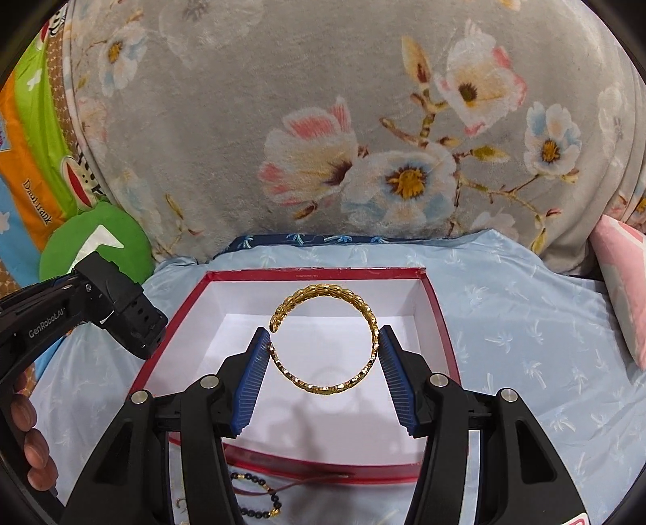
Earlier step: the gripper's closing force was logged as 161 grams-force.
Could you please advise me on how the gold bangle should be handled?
Please grip it gently by its outer sides so that it isn't bent or scratched.
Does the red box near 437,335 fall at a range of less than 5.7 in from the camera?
No
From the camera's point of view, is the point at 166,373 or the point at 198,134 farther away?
The point at 198,134
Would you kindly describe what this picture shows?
A black gripper with blue ridged pads is at a gold bangle above a white tray with a red rim, which rests on light blue patterned fabric in front of a grey floral cushion.
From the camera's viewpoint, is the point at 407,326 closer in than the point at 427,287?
No
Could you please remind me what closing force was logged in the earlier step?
The logged closing force was 161 grams-force.
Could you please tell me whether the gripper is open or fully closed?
The gripper is partly open, with its two blue pads on either side of a gold bangle.
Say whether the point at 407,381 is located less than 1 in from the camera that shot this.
No
